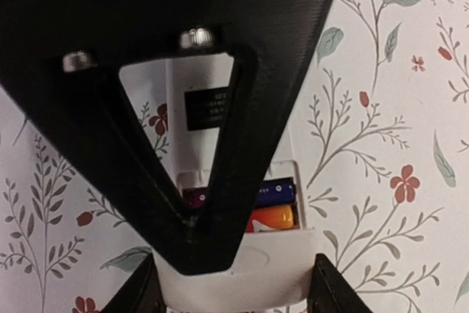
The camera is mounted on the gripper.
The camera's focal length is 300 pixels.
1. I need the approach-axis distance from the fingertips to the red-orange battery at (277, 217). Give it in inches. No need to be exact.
1
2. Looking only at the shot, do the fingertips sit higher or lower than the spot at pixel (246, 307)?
higher
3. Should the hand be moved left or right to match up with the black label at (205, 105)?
left
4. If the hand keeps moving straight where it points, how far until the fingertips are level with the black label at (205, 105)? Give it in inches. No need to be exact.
2
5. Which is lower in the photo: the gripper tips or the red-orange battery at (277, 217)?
the gripper tips
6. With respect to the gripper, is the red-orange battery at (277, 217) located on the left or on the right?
right
